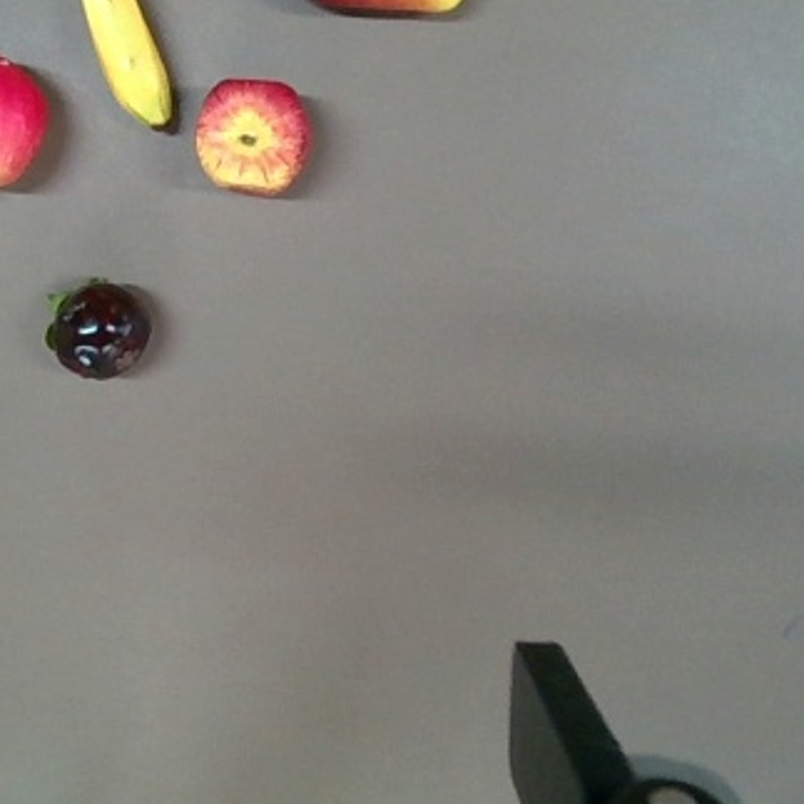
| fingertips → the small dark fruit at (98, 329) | 17.4 in |
